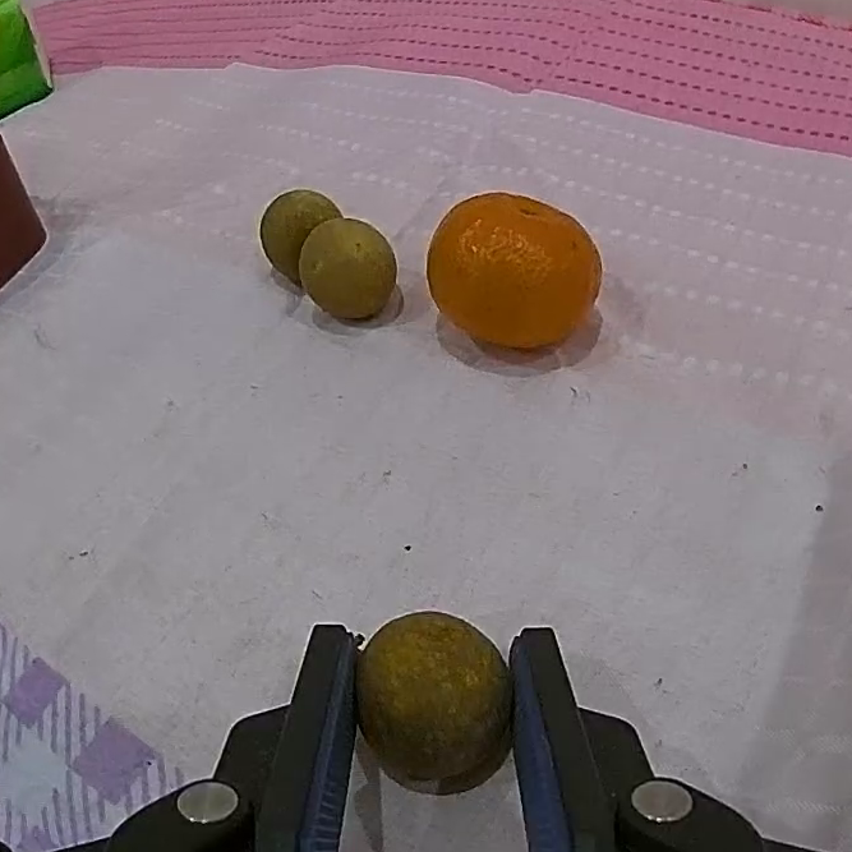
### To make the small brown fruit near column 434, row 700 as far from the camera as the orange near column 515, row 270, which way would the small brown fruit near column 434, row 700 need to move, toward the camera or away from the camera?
away from the camera

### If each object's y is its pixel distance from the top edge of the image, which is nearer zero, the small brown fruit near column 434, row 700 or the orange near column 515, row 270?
the orange

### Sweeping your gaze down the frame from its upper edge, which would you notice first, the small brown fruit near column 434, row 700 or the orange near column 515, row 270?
the orange

